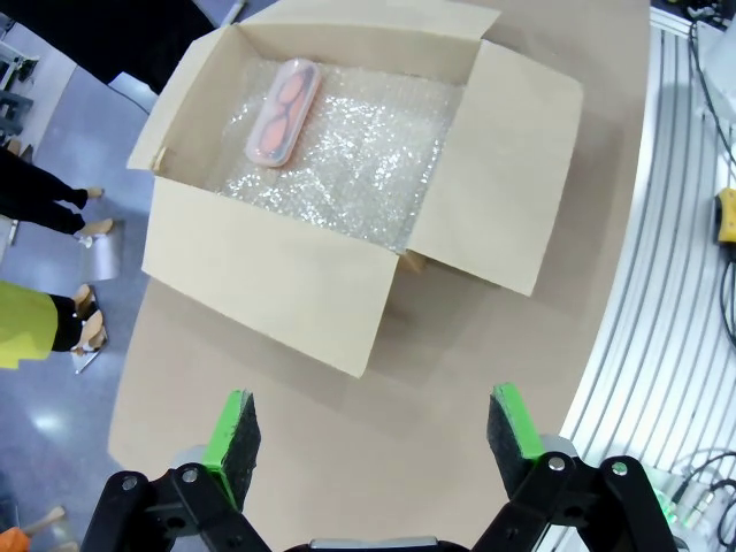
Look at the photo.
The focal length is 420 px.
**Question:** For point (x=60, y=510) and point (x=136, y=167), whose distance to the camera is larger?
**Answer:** point (x=60, y=510)

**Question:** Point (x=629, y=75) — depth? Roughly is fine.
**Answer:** approximately 17in

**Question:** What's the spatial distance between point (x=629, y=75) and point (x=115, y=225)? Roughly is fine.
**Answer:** approximately 87in

